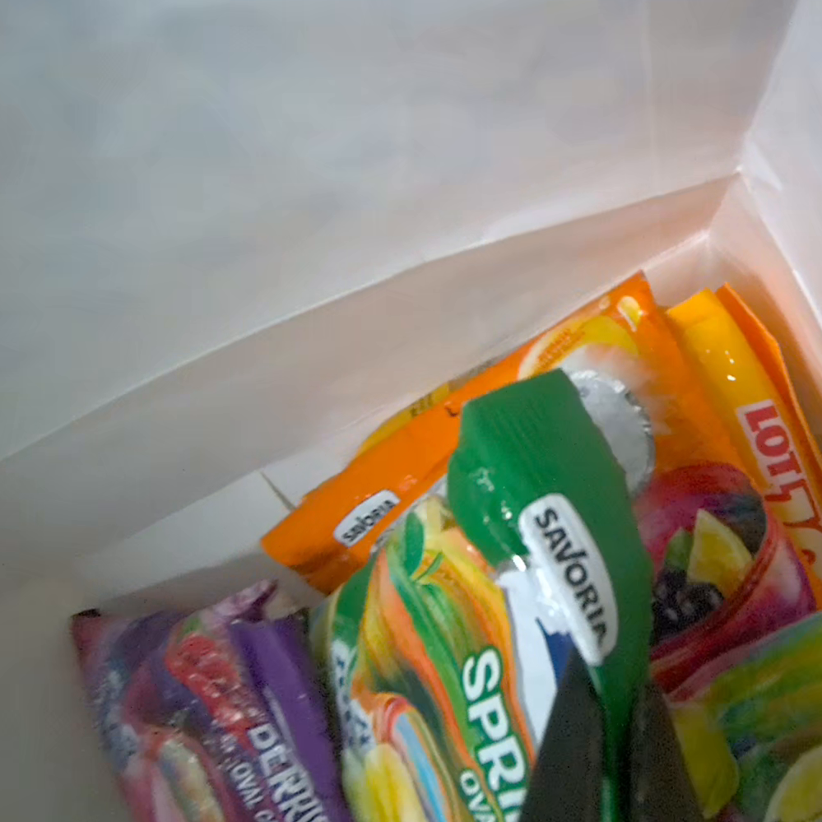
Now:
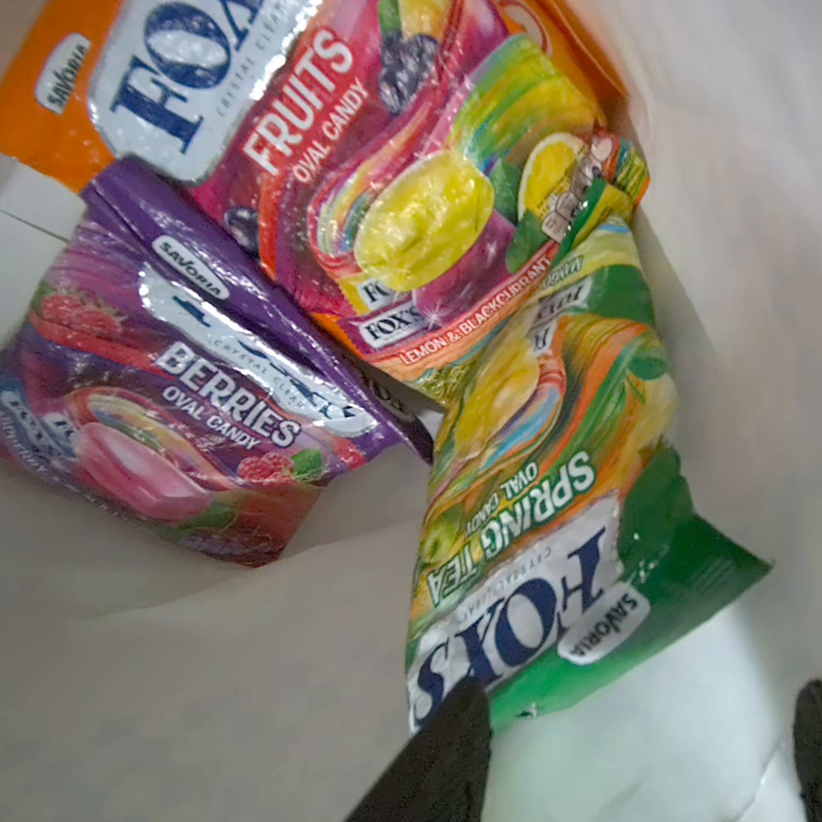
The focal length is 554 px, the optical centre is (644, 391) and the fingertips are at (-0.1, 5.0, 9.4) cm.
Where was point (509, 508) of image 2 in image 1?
out of view
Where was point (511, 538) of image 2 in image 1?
out of view
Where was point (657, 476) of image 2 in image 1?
out of view
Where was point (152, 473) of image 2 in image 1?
out of view
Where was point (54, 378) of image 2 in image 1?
[150, 705]
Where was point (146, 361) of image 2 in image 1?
[240, 726]
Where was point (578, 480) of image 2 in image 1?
out of view
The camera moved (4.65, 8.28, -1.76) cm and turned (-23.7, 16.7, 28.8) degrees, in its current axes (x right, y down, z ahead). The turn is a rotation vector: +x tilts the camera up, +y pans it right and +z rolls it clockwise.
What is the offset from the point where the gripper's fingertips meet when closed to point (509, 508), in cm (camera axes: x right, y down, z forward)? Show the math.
In image 1: out of view, so can't triangulate
Depth by eye ≈ 16.0 cm
Right of the camera ≈ -3.9 cm
Down from the camera ≈ 3.2 cm
Offset = (right, down, depth) − fingertips = (-3.9, 3.2, 16.0) − (-0.1, 5.0, 9.4) = (-3.8, -1.8, 6.6) cm
Between the fingers? no
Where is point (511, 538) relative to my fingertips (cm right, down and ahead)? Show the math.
In image 1: out of view, so can't triangulate
Depth by eye ≈ 15.4 cm
Right of the camera ≈ -3.7 cm
Down from the camera ≈ 3.8 cm
Offset = (right, down, depth) − fingertips = (-3.7, 3.8, 15.4) − (-0.1, 5.0, 9.4) = (-3.6, -1.2, 6.0) cm
Between the fingers? no
